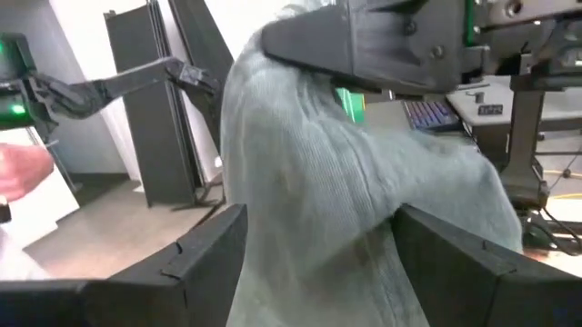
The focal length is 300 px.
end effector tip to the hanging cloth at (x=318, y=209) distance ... 0.4 centimeters.
